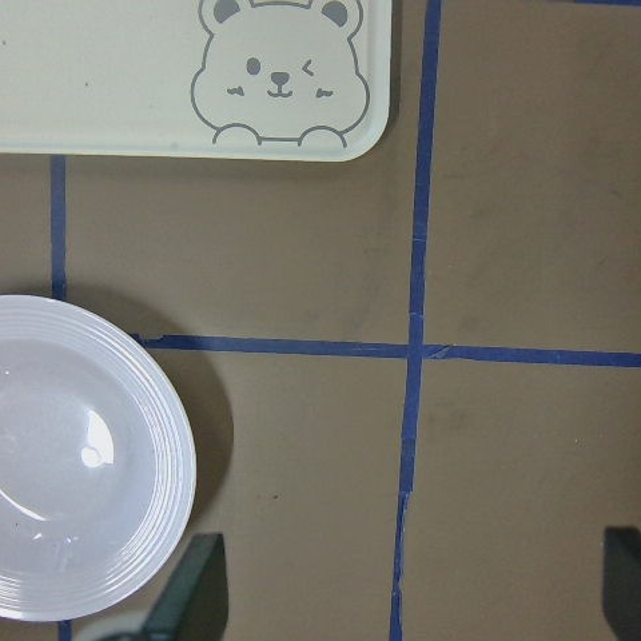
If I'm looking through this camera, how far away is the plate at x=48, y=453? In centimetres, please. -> Approx. 43.4 centimeters
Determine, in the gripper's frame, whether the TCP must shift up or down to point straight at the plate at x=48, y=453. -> Down
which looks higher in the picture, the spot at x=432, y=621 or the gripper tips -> The gripper tips
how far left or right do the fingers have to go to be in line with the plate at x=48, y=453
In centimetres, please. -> 23.4 centimeters left
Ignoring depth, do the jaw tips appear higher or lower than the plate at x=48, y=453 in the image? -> Lower
